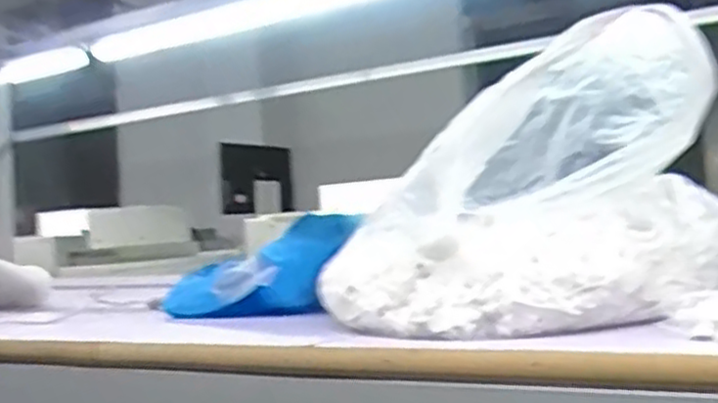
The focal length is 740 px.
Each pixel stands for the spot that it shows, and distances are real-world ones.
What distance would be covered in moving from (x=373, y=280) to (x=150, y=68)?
107.8cm

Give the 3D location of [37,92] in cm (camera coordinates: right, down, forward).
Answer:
(-62.1, -21.1, 144.0)

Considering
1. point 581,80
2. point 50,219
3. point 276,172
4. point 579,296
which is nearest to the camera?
point 579,296

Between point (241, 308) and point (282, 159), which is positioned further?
point (282, 159)

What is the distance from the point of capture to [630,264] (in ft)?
1.455

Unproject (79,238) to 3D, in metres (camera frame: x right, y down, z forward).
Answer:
(-0.819, 0.108, 2.181)

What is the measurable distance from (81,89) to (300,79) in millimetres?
429

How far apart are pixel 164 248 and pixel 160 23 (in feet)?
3.124

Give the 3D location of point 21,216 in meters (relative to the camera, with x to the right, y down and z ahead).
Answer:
(-1.006, 0.045, 2.216)

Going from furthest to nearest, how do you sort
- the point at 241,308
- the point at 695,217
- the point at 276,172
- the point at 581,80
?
the point at 276,172, the point at 241,308, the point at 581,80, the point at 695,217

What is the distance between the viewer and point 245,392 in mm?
1681

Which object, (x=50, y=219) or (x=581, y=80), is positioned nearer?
(x=581, y=80)

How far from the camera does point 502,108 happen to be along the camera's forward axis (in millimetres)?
490

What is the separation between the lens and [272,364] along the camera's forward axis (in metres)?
0.437

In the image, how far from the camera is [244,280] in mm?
660

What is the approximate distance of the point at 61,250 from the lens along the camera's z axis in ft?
7.082

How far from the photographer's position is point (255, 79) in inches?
60.04

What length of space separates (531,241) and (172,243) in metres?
2.202

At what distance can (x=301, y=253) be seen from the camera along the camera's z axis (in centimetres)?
64.8

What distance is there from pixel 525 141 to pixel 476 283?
0.190 metres

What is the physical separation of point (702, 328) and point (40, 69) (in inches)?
61.83

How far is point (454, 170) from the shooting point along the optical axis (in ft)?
1.622

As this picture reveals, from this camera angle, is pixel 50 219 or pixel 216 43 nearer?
pixel 216 43
